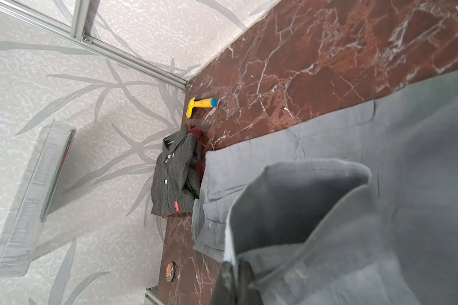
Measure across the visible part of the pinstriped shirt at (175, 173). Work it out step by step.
Physical size ~ 22.4 cm
Edges: (174, 213), (177, 132)
Size in pixels = sqrt((177 - 174)**2 + (213 - 132)**2) = 81 px
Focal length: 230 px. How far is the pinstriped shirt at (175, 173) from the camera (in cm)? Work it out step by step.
Distance = focal length * physical size / size in pixels = 230 * 22.4 / 81 = 63.6 cm
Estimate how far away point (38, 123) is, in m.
0.68
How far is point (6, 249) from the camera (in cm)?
58.8
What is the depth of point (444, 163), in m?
0.23
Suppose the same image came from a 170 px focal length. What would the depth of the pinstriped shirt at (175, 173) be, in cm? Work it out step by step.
Distance = focal length * physical size / size in pixels = 170 * 22.4 / 81 = 47.0 cm
